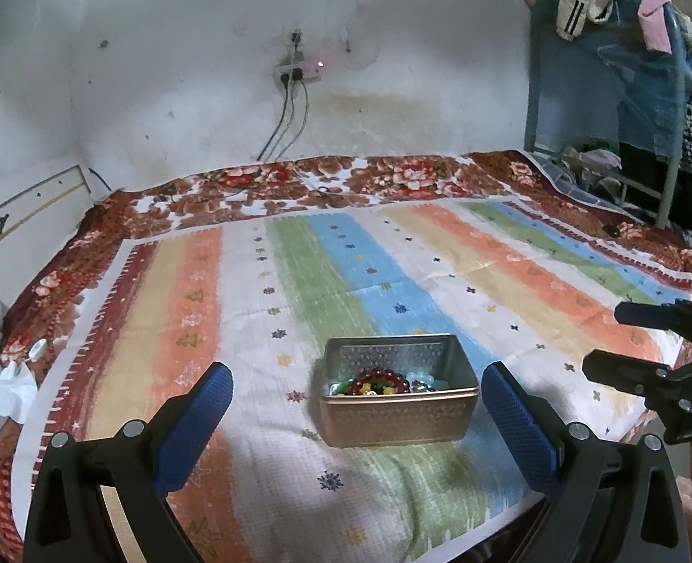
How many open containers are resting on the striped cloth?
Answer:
There is one open container on the striped cloth.
Which is farther away in this picture, the point at (114, 228) or the point at (562, 274)?
Answer:
point at (114, 228)
Which has the larger depth value, the point at (366, 112) or the point at (124, 397)?
Answer:
point at (366, 112)
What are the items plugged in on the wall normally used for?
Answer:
Supplying electrical power to devices.
I need the depth offset of the point at (183, 41) relative to the striped bed cover at (451, 270), please. Give it in mm. Leave out the unit.
Answer:
222
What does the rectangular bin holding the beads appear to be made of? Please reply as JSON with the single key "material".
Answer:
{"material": "metal"}
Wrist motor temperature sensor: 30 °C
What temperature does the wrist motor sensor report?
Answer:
The wrist motor sensor reports a temperature of 30 °C.
